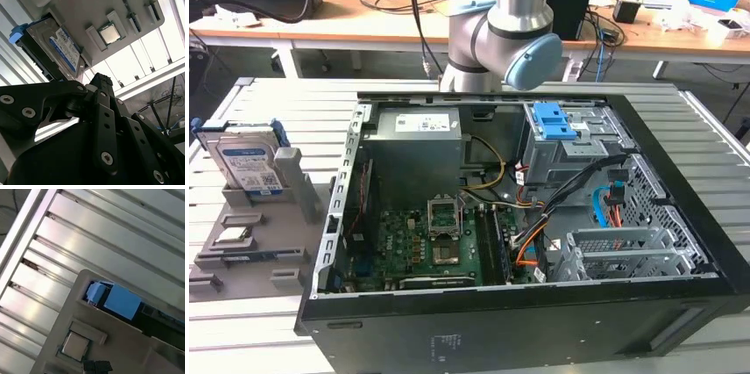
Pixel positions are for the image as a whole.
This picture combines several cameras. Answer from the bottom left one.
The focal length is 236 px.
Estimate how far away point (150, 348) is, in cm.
34.2
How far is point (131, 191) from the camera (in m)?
0.359
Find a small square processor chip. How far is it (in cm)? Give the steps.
Pixel: (75, 344)
Edges: (64, 341), (86, 351)
Span in pixels = √((86 - 64)² + (351 - 341)²) = 24 px
True span ≈ 3.4 cm
Depth = focal length · true span / span in pixels = 236 · 3.4 / 24 = 33.4 cm
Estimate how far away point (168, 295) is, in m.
0.353
